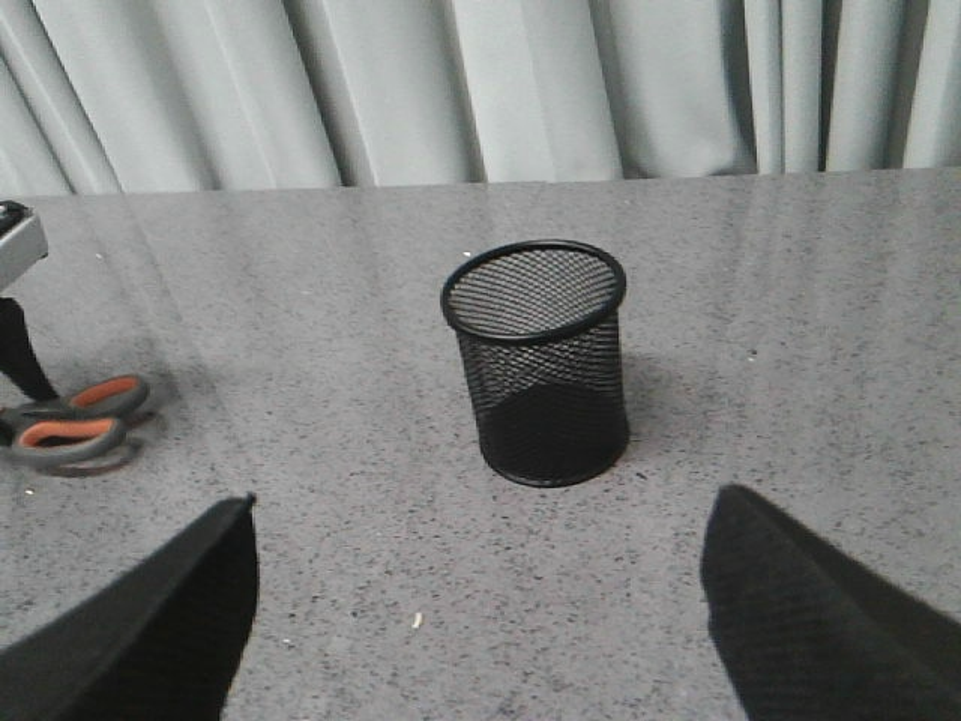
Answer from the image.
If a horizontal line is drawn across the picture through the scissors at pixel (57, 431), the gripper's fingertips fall below it.
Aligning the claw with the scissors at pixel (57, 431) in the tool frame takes 25.0 cm left and 13.2 cm down.
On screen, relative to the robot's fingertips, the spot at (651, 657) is lower.
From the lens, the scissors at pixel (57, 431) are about 44.0 cm away.
